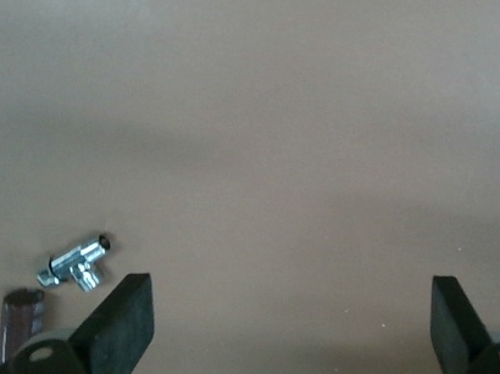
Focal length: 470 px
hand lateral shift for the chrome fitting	left 192 millimeters
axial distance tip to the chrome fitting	214 millimeters
